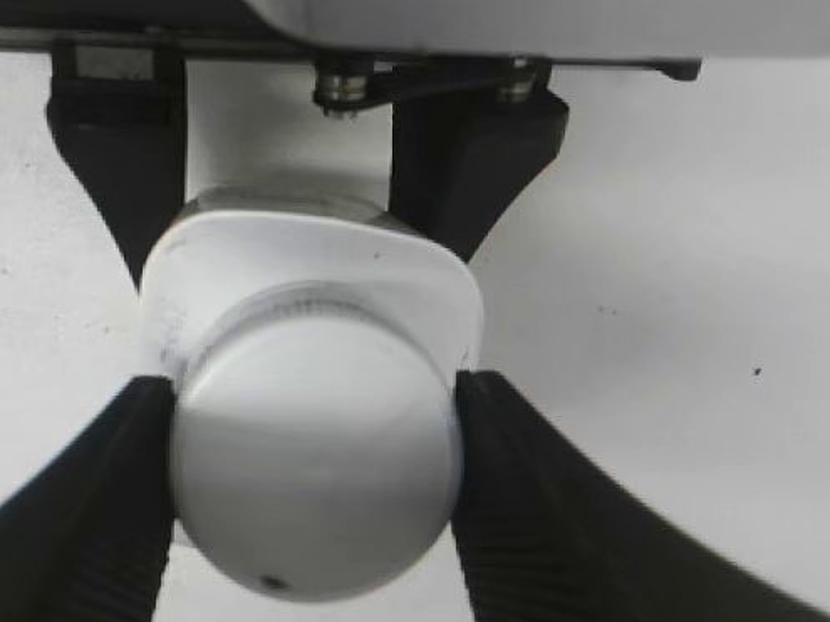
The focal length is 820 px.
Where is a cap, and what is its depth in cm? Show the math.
Pixel: (311, 468)
Endpoints: (195, 359), (430, 546)
Span in pixels = sqrt((430 - 195)^2 + (546 - 359)^2) = 300 px
Actual span ≈ 3.7 cm
Distance from the camera = focal length * actual span / span in pixels = 820 * 3.7 / 300 = 10.1 cm
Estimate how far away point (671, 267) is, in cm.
23.0
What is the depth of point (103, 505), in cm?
8.5
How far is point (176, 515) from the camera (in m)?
0.10
